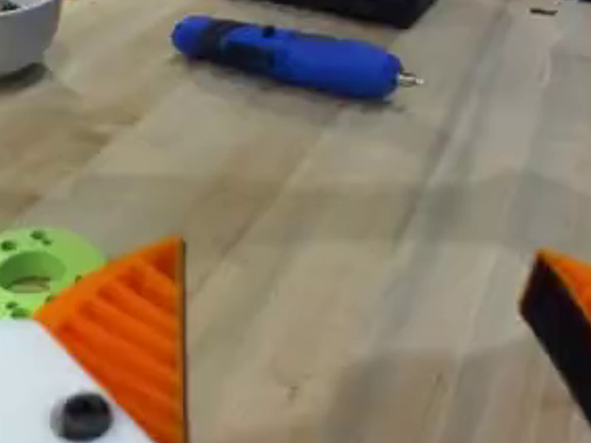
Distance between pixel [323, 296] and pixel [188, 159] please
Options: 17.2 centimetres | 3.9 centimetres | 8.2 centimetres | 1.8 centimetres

17.2 centimetres

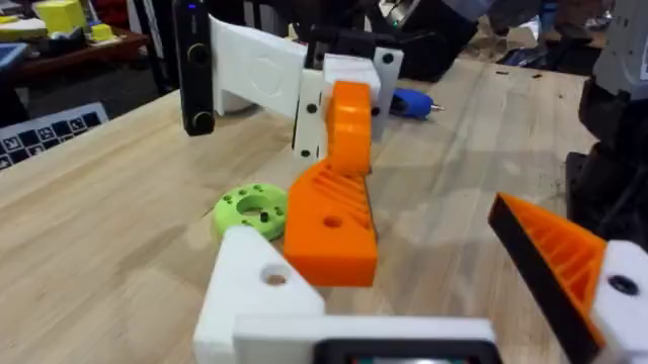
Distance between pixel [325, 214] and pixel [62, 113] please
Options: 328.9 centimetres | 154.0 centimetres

154.0 centimetres

